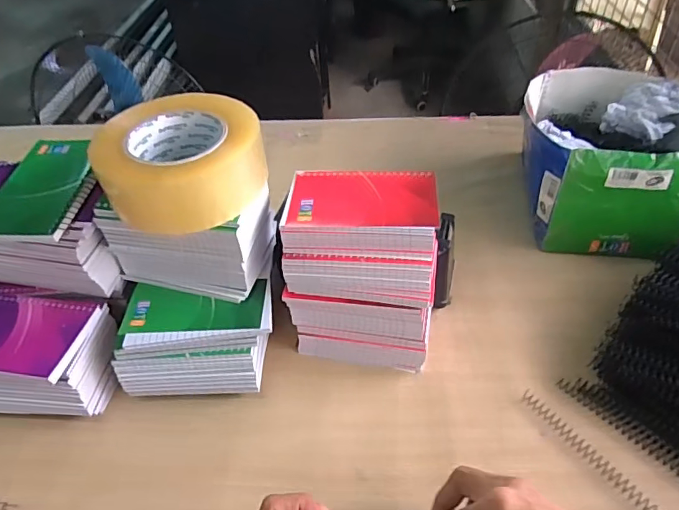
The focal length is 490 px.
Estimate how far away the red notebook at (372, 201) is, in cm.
43.3
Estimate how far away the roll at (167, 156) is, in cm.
40.6
